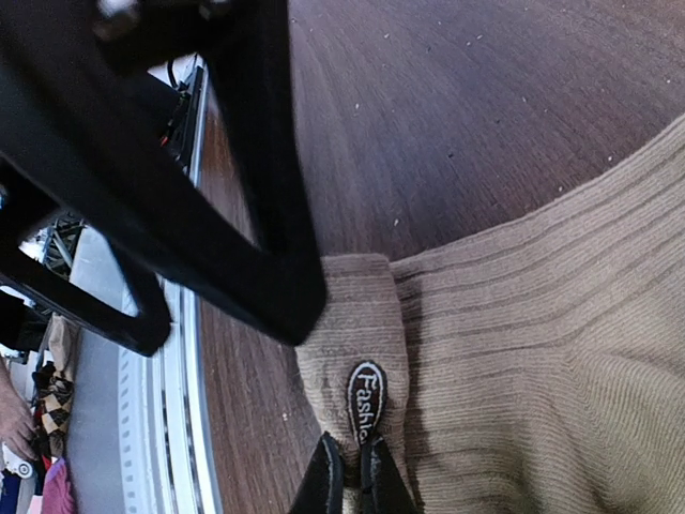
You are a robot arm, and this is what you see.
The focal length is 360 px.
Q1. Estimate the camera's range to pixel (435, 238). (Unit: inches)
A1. It's roughly 4.3 inches from the lens.

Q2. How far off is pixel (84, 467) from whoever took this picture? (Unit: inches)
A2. Approximately 10.5 inches.

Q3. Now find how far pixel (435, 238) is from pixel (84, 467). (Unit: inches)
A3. It's about 16.3 inches.

